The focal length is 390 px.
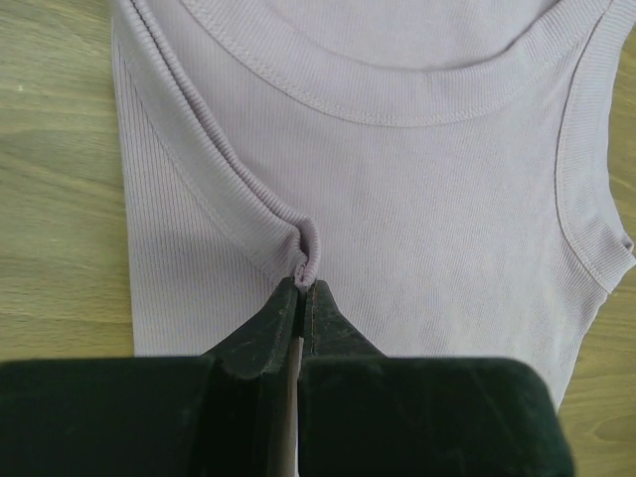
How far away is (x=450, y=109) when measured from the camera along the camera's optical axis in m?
0.188

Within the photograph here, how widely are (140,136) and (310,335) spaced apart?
0.351 feet

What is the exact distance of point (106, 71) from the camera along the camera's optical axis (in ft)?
0.453

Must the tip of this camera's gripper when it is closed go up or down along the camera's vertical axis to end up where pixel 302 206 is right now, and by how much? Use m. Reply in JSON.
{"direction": "up", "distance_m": 0.033}

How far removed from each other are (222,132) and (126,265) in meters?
0.067

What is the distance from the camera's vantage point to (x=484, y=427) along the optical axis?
3.1 cm

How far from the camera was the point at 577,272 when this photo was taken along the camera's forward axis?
246 mm

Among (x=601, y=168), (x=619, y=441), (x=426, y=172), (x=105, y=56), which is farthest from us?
(x=619, y=441)

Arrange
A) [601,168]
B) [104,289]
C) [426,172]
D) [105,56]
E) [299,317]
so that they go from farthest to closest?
[601,168] > [426,172] > [104,289] > [105,56] > [299,317]

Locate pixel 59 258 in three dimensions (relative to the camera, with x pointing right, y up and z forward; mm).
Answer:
(-102, -6, 150)

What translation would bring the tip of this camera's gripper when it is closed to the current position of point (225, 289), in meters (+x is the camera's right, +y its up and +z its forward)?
(-0.037, -0.004, 0.024)

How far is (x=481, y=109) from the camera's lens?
19.4 centimetres

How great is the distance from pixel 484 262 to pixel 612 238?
9.5cm

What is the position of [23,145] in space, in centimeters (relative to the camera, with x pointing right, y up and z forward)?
(-10.5, 3.5, 13.6)

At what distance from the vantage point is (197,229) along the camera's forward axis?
0.163m

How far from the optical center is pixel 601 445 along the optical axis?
1.098 ft

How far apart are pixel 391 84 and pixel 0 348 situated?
19.6cm

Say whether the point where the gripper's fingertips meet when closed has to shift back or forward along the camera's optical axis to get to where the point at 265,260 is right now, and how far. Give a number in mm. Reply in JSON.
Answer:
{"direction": "forward", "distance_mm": 23}

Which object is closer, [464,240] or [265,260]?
[265,260]

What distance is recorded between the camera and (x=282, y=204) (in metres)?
0.168

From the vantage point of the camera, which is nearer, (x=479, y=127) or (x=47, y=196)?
(x=47, y=196)

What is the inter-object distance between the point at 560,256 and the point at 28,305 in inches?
11.02

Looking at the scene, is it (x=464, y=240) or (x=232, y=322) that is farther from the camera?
(x=464, y=240)

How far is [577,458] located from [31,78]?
44.4 cm

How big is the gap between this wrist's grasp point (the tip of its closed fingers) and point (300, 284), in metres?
0.016

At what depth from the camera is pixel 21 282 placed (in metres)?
0.148

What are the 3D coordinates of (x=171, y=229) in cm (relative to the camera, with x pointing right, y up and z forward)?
(-6.1, 0.6, 15.9)
